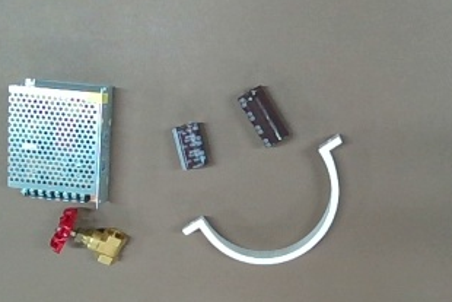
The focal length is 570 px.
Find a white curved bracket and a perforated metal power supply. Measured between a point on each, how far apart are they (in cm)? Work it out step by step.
White curved bracket: pixel (242, 254), depth ≈ 62.2 cm
Perforated metal power supply: pixel (57, 120), depth ≈ 58.9 cm
Gap in the image plane ≈ 24.1 cm
Depth gap = 62.2 − 58.9 = 3.3 cm
Distance = √(gap in the image plane² + depth gap²) = √(24.1² + 3.3²) = 24.3 cm
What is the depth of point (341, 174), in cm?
62.4
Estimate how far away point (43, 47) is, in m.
0.61
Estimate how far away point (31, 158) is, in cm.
59.9
